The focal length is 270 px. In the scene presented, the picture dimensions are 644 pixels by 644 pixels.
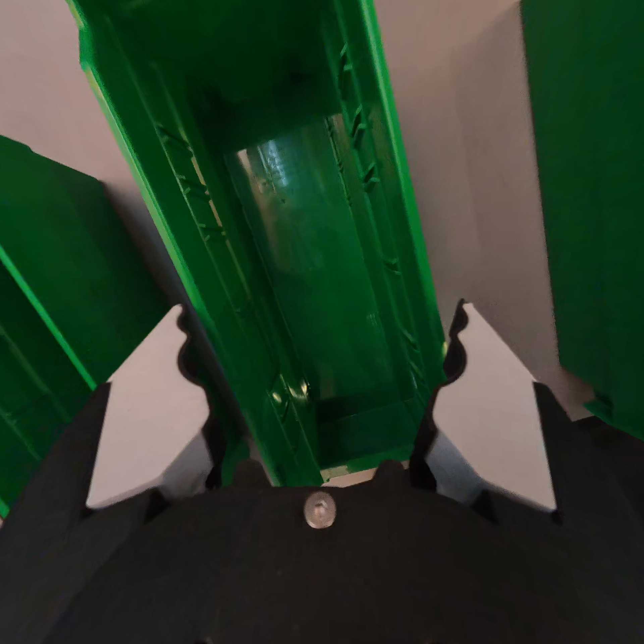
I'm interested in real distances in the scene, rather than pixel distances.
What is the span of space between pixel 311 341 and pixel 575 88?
222 mm

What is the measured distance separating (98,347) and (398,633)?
168mm

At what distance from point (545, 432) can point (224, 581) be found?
7.5 centimetres

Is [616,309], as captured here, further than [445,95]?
No

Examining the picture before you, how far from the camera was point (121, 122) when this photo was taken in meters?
0.104

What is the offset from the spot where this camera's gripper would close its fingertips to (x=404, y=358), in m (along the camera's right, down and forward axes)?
(0.060, 0.042, 0.046)

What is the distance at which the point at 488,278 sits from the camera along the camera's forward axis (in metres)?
0.217

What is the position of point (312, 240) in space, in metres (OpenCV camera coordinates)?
(-0.007, -0.062, 0.205)

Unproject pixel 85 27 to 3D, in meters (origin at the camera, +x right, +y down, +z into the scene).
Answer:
(-0.087, -0.109, 0.100)

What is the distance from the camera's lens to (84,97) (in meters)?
0.187

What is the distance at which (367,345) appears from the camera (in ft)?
0.747

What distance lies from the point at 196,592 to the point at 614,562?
0.226 feet

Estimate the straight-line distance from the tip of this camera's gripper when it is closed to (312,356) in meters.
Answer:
0.092

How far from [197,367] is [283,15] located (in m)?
0.231

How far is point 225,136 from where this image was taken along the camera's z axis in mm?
188

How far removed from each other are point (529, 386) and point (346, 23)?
15.4 cm

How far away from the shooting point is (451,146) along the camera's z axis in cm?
19.2

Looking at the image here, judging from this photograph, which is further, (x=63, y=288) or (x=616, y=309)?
(x=616, y=309)

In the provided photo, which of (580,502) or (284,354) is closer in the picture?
(580,502)

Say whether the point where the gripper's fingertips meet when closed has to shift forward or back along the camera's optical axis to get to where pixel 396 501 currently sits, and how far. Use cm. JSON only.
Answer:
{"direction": "back", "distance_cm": 10.2}

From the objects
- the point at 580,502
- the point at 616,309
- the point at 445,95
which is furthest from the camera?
the point at 445,95

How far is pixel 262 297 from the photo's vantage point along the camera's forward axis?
19.1 cm

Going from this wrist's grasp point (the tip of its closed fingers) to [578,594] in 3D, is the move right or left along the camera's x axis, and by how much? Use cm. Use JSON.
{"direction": "right", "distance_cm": 4.0}

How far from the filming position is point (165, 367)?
8.6 cm

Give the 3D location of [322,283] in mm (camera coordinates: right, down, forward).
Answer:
(0, -30, 214)

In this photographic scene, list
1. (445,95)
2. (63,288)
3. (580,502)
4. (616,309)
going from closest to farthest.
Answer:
(580,502)
(63,288)
(616,309)
(445,95)

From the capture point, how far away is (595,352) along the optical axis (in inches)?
7.51
